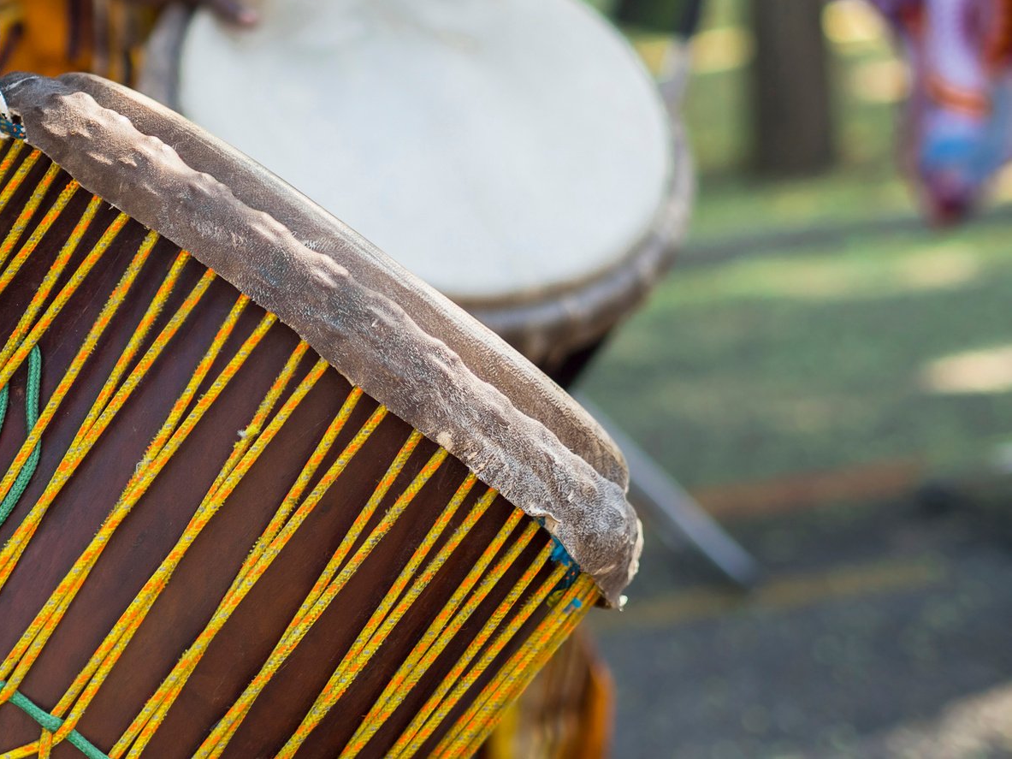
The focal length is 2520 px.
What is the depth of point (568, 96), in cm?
162.0
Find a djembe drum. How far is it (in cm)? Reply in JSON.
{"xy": [452, 128], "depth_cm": 156.3}
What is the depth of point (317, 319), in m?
1.137
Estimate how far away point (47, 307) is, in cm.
118.1
